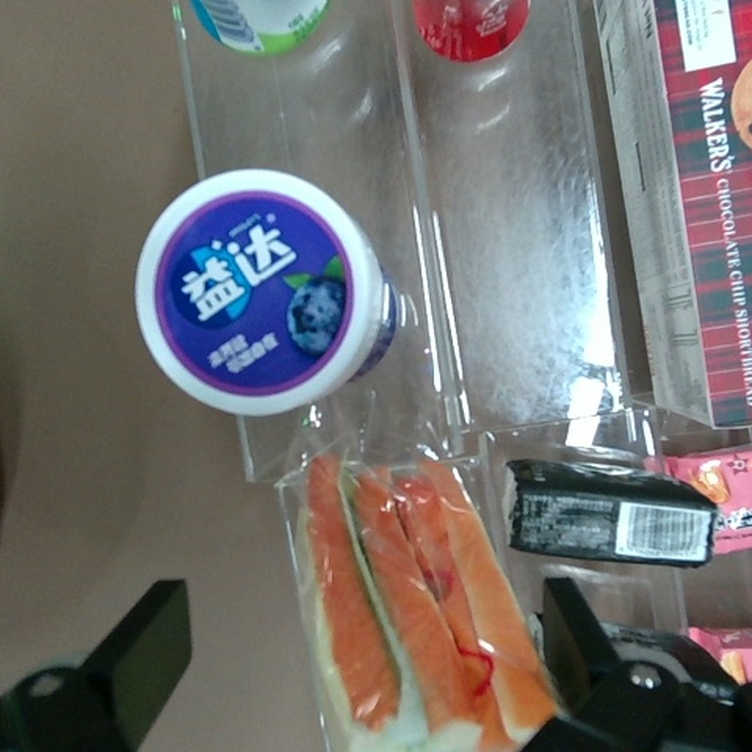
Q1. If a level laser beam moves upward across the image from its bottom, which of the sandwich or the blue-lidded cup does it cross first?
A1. The sandwich.

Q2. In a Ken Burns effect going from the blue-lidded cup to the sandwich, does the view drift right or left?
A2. Right.

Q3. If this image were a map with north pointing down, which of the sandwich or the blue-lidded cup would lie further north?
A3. The sandwich.

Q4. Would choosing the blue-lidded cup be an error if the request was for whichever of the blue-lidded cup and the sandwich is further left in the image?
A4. No.

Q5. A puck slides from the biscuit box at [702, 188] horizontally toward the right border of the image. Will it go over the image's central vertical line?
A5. No.

